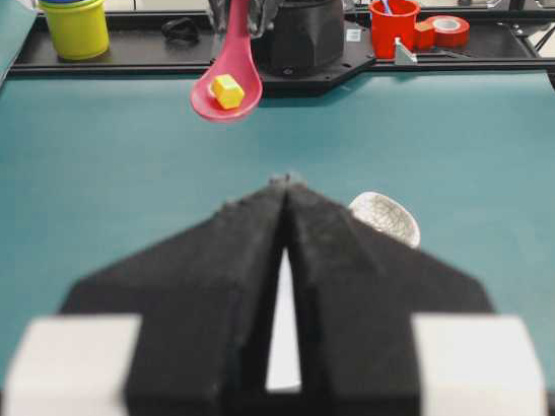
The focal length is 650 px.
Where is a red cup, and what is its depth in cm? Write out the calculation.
Position in the image: (393, 25)
Edge pixels: (371, 28), (414, 28)
Size in pixels = 414 - 371 = 43 px
Physical size ~ 5.5 cm
Distance from the camera = focal length * physical size / size in pixels = 650 * 5.5 / 43 = 83.1 cm
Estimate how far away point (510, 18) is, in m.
0.939
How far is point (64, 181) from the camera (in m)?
0.632
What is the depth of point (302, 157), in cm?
65.7
